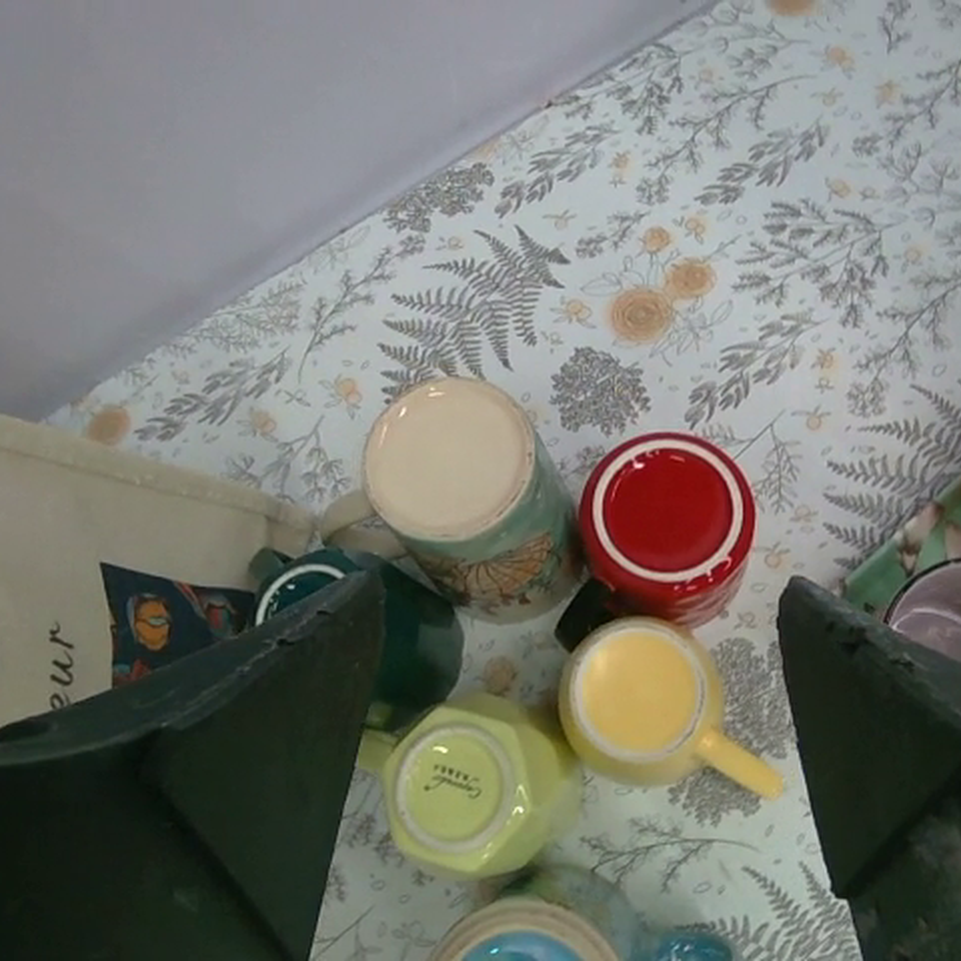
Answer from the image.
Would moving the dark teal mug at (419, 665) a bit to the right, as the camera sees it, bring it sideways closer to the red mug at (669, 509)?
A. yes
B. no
A.
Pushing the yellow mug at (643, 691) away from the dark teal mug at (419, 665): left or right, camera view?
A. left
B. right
B.
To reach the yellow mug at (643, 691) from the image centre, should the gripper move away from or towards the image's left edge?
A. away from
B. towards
A.
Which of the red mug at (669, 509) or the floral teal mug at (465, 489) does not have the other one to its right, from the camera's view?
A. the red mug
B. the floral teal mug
A.
